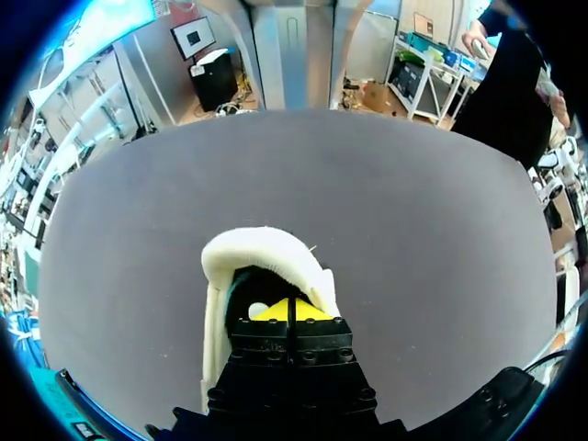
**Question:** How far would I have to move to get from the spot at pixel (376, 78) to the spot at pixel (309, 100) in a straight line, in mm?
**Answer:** 2013 mm

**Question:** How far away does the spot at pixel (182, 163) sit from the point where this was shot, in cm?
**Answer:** 25.9 cm

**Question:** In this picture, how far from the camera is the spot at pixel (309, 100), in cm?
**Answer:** 53.3 cm

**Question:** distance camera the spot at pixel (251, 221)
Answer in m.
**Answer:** 0.209 m

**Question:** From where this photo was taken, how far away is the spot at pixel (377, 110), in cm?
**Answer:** 147.3 cm

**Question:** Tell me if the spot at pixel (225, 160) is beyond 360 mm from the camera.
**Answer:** no

